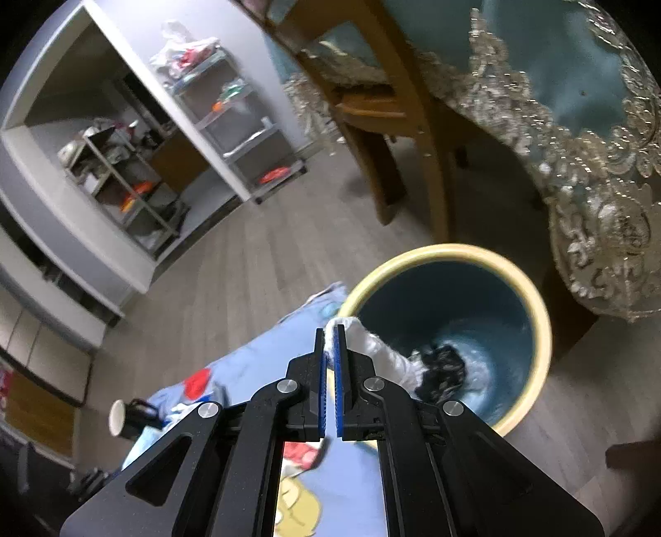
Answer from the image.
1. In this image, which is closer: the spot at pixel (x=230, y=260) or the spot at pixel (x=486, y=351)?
spot at pixel (x=486, y=351)
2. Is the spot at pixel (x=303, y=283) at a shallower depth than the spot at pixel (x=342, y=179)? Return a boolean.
true
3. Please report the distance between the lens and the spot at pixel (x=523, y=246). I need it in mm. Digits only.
511
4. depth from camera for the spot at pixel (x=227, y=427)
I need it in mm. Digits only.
65
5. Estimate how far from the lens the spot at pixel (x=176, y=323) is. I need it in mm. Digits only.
1086
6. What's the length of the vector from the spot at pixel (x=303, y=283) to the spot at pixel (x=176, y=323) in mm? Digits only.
771
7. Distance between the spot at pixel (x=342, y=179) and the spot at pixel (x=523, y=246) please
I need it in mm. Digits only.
806
